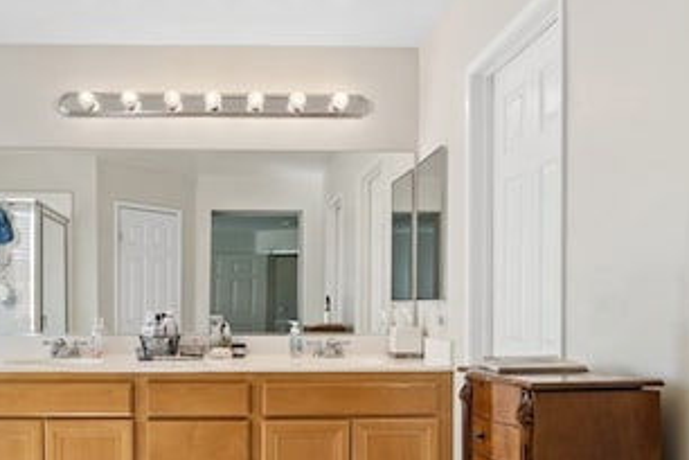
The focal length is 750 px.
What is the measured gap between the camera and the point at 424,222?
345 cm

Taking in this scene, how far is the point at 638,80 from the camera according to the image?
179 cm

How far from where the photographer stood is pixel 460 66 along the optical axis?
314cm

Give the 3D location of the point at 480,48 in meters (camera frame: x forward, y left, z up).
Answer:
(2.88, -0.47, 0.64)

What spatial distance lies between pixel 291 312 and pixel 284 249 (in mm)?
313

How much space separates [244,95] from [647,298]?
2442 mm

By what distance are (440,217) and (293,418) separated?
1.05m

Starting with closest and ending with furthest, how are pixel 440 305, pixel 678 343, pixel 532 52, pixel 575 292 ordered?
pixel 678 343 → pixel 575 292 → pixel 532 52 → pixel 440 305

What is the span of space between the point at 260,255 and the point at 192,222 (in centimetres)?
37

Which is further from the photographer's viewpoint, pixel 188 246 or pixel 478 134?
pixel 188 246

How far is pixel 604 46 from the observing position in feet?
6.39

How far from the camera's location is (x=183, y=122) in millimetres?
3695

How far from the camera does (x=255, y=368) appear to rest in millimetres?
3107

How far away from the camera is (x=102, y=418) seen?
297 cm

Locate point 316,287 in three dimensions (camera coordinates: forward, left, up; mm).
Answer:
(3695, 147, -288)

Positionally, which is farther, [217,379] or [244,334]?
[244,334]

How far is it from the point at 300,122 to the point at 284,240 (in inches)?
23.1

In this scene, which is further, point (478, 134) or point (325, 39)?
point (325, 39)

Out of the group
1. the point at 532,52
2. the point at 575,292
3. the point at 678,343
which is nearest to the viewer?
the point at 678,343

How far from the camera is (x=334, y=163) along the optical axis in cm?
379

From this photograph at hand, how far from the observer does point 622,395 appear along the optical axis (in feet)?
5.03

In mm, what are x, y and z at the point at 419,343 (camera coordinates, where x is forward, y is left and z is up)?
(3485, -336, -530)

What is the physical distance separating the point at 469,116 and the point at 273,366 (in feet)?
4.18
